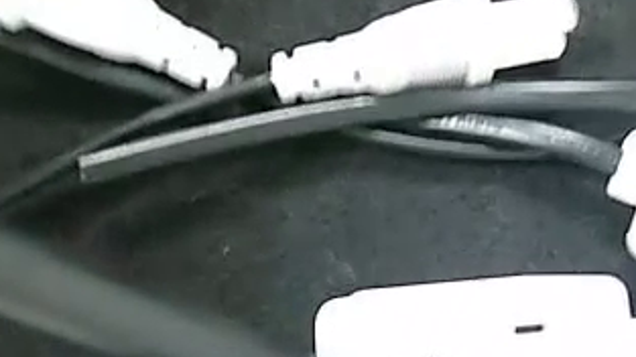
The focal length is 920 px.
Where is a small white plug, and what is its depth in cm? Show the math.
Location: (458, 39)
Opposite edges: (412, 7), (439, 85)
Apparent size = √((439 − 412)² + (85 − 7)²) = 83 px
Real size ≈ 1.4 cm
Depth = focal length × real size ÷ apparent size = 920 × 1.4 ÷ 83 = 15.5 cm
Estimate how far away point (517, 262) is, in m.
0.17
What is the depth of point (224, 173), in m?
0.17
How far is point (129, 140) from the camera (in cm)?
16.8
